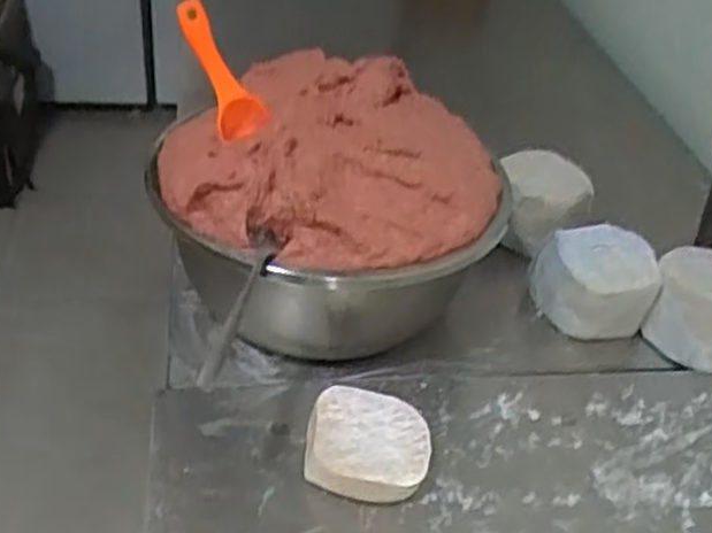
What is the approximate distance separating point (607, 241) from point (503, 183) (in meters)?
0.114

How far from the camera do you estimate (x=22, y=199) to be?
2027mm

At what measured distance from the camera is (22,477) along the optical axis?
1717 millimetres

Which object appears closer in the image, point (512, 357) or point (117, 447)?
point (512, 357)

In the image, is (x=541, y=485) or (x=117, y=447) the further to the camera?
(x=117, y=447)

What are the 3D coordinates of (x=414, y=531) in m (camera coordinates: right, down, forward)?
(0.039, 0.177, 0.587)

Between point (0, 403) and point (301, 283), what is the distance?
4.714ft

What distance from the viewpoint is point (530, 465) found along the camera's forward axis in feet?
2.094

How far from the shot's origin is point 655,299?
723 millimetres

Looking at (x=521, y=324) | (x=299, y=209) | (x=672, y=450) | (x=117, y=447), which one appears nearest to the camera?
(x=299, y=209)

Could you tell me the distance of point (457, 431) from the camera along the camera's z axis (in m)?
0.656

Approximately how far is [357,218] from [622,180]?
3.415 ft

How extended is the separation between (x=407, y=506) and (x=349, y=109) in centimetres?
28.9

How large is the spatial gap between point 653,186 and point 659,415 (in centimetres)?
94.4

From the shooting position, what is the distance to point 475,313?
0.743 metres

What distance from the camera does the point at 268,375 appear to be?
70.5 cm

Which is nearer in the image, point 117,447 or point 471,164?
point 471,164

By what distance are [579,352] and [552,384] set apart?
0.054 m

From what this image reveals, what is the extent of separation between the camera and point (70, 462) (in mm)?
1757

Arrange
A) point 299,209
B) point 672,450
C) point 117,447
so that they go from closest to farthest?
1. point 299,209
2. point 672,450
3. point 117,447

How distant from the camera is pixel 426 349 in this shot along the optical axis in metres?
0.703

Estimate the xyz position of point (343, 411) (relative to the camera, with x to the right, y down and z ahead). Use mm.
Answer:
(-9, 102, 619)

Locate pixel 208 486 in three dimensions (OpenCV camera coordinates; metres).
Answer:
(-0.101, 0.152, 0.603)
